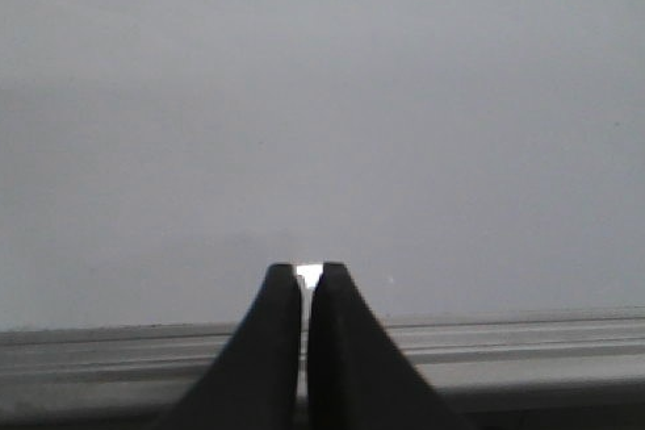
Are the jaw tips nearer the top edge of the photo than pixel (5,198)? no
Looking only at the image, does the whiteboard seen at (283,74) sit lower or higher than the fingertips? higher
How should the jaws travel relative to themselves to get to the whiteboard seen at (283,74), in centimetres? left by 0.6 centimetres; up by 2.6 centimetres; forward by 6.5 centimetres
